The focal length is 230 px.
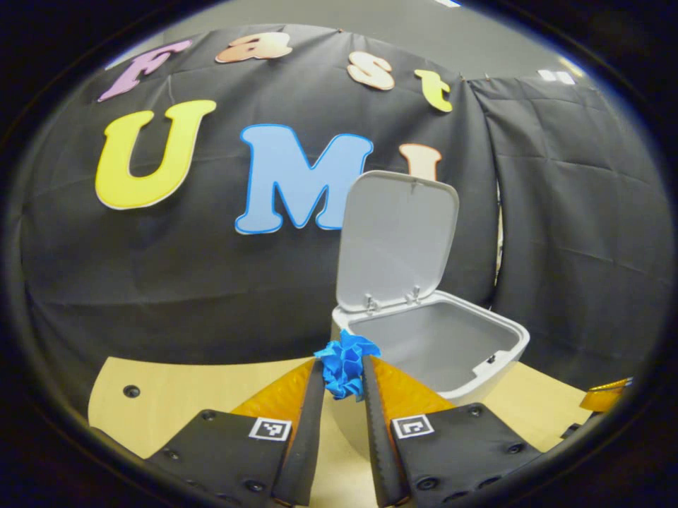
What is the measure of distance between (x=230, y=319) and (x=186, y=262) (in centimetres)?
20.4

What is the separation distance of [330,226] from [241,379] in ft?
1.671

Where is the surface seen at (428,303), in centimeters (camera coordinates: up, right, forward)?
(-9.8, 15.9, 37.1)

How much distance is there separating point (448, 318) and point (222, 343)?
1.856 feet

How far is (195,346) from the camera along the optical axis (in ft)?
1.577

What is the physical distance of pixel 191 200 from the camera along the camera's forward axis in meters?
0.440

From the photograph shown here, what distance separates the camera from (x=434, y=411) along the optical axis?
0.063 metres

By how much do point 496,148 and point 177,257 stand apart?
4.209ft

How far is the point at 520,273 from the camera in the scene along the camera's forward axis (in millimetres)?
732

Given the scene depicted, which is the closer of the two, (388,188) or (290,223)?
(388,188)

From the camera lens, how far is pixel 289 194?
0.537 meters

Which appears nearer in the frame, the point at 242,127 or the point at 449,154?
the point at 242,127

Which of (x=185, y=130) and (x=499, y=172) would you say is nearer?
(x=185, y=130)

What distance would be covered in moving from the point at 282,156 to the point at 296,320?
50.9 cm

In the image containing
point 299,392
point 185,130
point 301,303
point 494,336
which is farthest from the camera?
point 301,303

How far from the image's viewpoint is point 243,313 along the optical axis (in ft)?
1.776

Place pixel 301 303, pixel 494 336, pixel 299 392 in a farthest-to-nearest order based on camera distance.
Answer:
pixel 301 303 → pixel 494 336 → pixel 299 392

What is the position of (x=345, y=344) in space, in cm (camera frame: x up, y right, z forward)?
(-6.9, 0.5, 14.1)

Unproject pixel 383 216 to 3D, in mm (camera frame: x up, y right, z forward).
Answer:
(57, 59, 295)

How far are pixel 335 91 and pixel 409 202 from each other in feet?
1.784

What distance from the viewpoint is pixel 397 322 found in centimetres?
35.2

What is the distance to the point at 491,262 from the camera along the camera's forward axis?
850 mm

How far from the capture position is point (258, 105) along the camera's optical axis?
0.446 m
